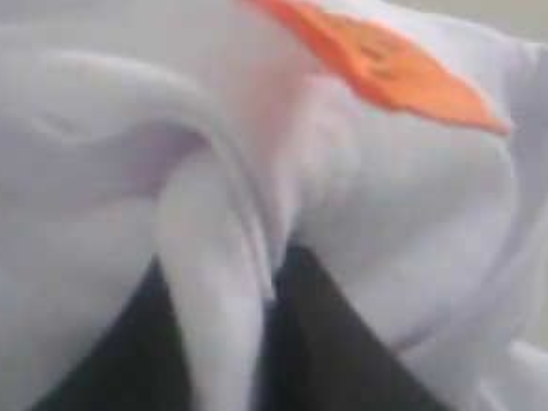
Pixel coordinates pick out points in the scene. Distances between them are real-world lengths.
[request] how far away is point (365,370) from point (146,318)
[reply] 0.026 metres
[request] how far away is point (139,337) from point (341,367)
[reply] 0.022 metres
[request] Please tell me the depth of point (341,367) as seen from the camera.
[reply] 0.093 metres
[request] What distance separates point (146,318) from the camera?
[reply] 0.105 metres
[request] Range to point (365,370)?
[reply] 0.093 metres
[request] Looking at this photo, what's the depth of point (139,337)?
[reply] 0.100 metres
